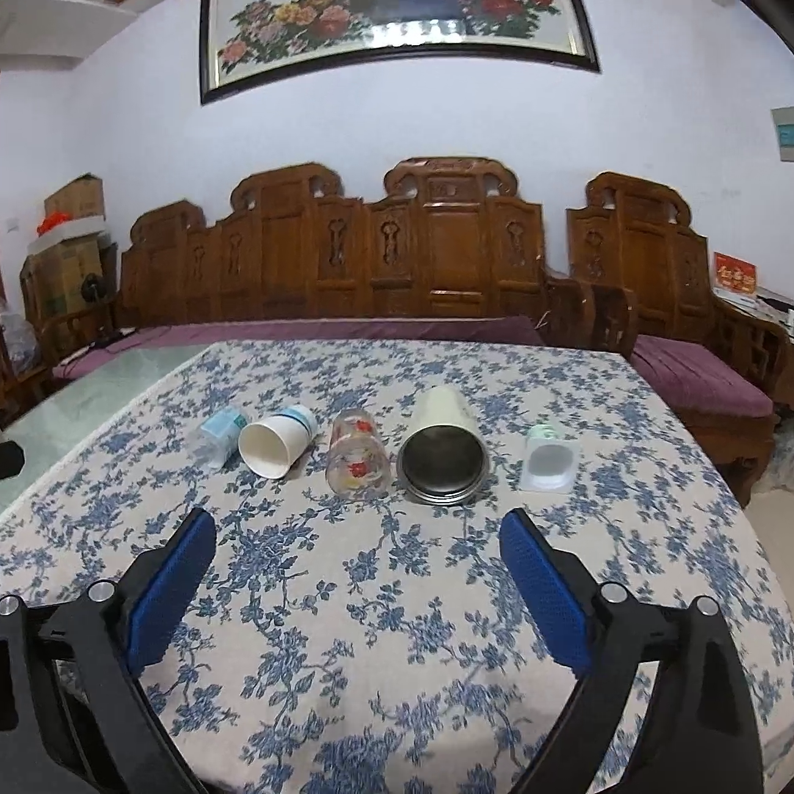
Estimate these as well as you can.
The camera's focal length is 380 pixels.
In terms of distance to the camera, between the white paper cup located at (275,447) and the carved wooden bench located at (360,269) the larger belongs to the carved wooden bench.
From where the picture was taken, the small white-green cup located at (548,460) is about 35 cm away.
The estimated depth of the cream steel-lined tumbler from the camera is 38 cm.
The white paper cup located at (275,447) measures 6 cm across.
